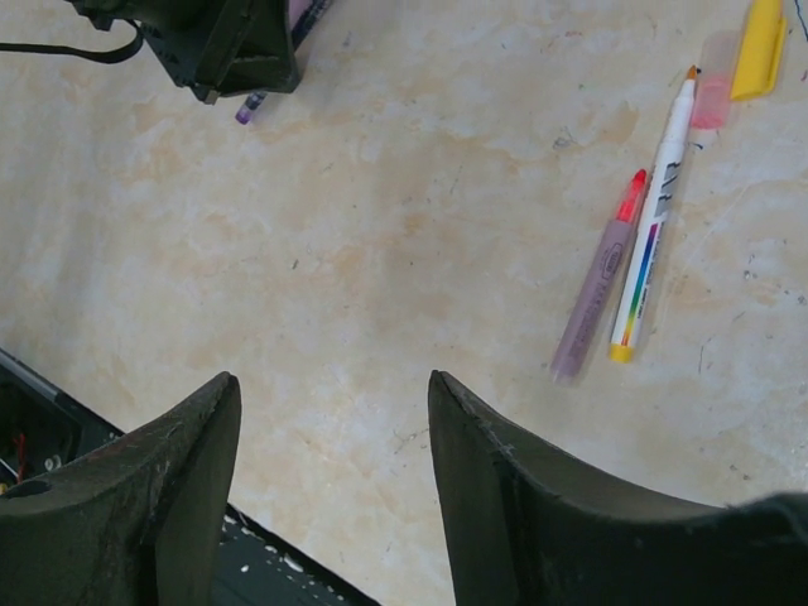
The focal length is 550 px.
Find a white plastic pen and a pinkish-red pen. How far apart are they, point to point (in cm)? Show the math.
White plastic pen: pixel (673, 144), depth ≈ 23.8 cm
Pinkish-red pen: pixel (573, 347), depth ≈ 25.4 cm
Gap in the image plane ≈ 9.8 cm
Depth gap = 25.4 - 23.8 = 1.6 cm
Total distance = √(gap in the image plane² + depth gap²) = √(9.8² + 1.6²) = 9.9 cm
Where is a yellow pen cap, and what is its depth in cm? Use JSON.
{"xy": [759, 81], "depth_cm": 22.3}
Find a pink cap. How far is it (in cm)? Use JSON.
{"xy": [721, 43], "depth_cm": 23.8}
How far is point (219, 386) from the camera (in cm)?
12.7
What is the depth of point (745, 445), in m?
0.224
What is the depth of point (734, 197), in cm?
23.3
